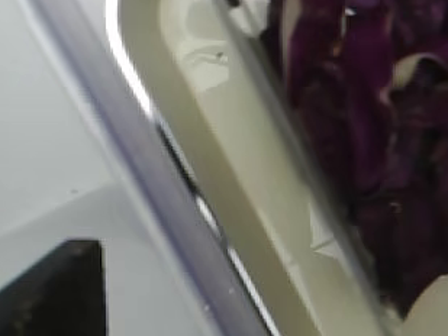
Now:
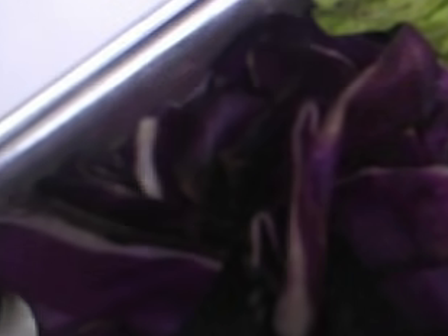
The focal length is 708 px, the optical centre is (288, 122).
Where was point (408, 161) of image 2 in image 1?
out of view
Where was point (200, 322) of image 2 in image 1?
on the gripper
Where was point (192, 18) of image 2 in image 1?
out of view
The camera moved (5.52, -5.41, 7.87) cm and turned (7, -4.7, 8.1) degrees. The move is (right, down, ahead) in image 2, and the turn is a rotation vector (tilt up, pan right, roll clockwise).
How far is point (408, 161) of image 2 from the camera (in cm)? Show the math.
Same point in image 1: out of view, so can't triangulate
Estimated depth ≈ 11.5 cm
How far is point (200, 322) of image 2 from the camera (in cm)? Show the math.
Same point in image 1: it moves with the camera, so can't triangulate
Estimated depth ≈ 8.8 cm
